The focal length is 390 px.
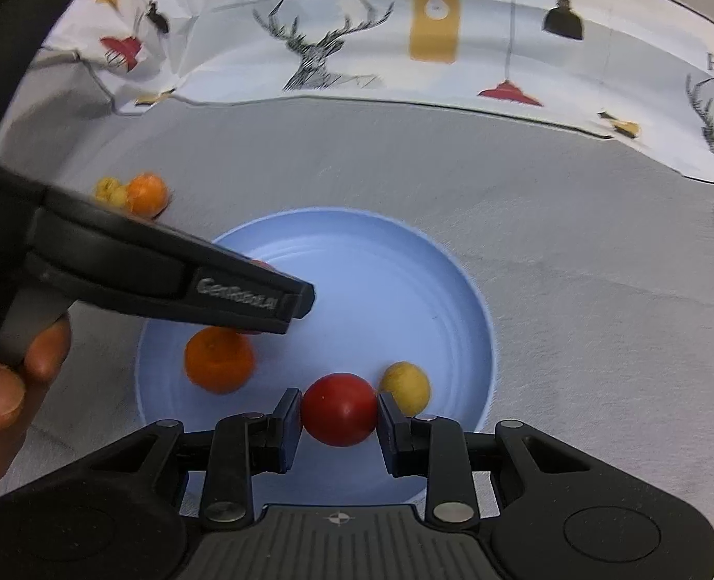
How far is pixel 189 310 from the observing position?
87 mm

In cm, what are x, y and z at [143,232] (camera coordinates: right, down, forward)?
(-4.3, -1.2, 7.0)

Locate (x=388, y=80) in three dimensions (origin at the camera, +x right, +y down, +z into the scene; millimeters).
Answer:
(41, -257, 426)

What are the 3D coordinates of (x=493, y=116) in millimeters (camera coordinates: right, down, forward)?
(148, -188, 371)

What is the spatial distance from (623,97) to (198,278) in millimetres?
569

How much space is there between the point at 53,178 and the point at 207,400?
384 millimetres

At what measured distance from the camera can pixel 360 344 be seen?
0.722 ft

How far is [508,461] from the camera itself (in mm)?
75

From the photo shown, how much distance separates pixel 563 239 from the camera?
26.7cm

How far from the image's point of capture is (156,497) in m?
0.053

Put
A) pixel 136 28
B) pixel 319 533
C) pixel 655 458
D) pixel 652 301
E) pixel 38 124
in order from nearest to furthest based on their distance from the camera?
pixel 319 533 → pixel 655 458 → pixel 652 301 → pixel 38 124 → pixel 136 28

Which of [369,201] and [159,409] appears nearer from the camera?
[159,409]

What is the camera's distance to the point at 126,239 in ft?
0.223

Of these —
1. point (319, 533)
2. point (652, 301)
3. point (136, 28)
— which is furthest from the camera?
point (136, 28)

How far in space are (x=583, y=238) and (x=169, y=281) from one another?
29.3 cm

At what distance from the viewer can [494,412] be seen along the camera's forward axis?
7.64 inches

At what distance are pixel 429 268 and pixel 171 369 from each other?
167 mm

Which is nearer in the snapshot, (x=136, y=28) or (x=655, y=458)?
(x=655, y=458)

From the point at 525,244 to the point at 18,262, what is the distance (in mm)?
287

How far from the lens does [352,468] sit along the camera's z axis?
0.174 meters

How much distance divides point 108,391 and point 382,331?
17.9 centimetres

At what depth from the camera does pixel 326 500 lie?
163 mm

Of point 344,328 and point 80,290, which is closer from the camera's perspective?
point 80,290
